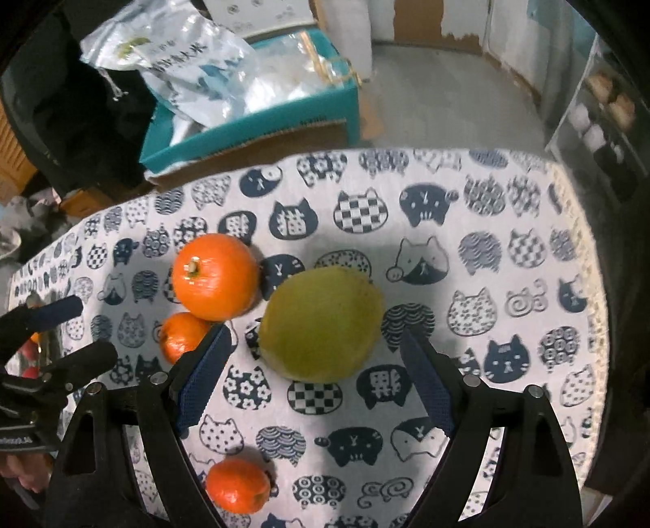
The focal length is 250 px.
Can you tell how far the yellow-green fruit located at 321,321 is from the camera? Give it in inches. 4.8 inches
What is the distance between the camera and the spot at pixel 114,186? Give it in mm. 646 millimetres
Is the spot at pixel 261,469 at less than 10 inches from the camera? yes
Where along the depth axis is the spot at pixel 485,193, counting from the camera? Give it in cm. 16.3 centimetres
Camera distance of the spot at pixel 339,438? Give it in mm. 149 millimetres
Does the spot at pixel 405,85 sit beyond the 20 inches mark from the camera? yes
